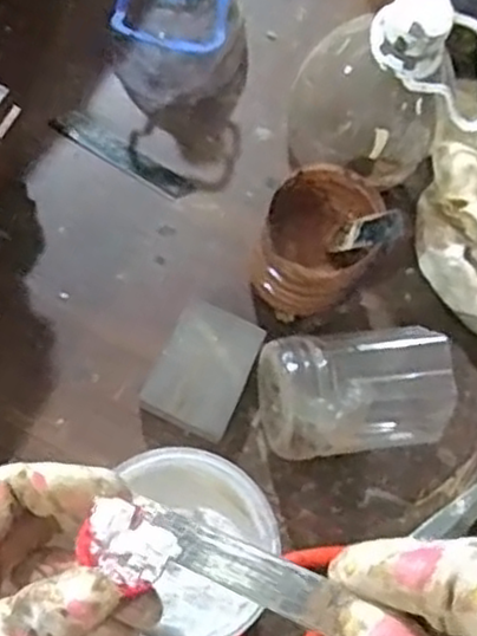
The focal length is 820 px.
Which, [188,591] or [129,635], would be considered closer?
[129,635]

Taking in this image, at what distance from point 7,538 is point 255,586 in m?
0.096

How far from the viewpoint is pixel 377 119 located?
0.472 meters

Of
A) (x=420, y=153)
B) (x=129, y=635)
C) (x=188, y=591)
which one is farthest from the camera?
(x=420, y=153)

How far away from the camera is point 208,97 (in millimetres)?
550

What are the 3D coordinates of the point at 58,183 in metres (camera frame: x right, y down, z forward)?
(-0.114, -0.084, 0.520)

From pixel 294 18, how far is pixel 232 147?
0.102 m

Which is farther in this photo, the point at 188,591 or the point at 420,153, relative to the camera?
the point at 420,153

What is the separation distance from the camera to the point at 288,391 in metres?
0.439

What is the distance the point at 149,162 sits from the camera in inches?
21.00

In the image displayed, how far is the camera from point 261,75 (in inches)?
22.03

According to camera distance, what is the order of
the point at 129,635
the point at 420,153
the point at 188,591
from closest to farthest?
the point at 129,635 → the point at 188,591 → the point at 420,153

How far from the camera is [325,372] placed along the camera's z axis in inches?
17.32

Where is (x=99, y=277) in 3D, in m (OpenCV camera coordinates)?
(-0.085, -0.024, 0.501)

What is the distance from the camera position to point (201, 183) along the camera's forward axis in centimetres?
53.4

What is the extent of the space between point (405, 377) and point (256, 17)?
274 millimetres

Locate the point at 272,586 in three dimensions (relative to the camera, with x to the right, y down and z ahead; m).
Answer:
(0.011, 0.087, 0.257)

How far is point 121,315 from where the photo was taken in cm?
49.5

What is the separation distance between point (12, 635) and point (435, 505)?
0.972 feet

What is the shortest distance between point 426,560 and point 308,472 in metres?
0.264

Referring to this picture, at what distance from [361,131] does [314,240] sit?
0.063m

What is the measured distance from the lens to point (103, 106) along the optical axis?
54.2 centimetres
